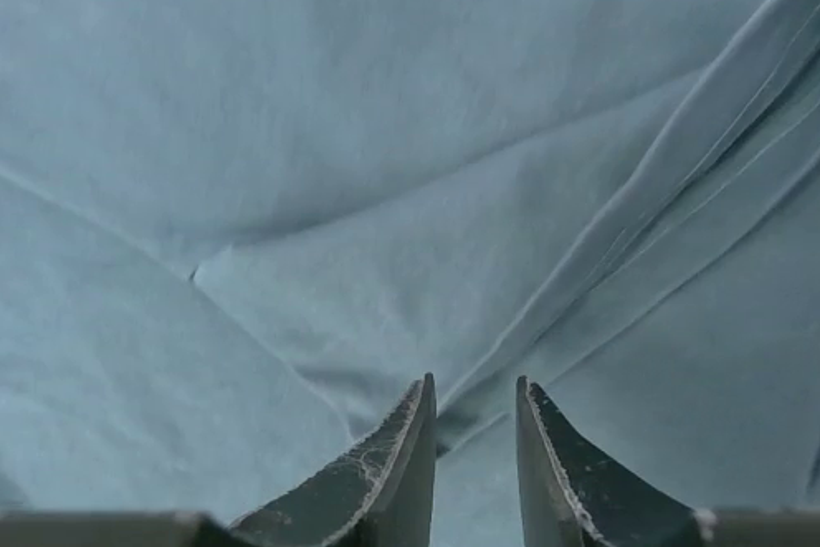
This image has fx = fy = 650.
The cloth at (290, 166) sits twelve centimetres from the gripper's fingertips.
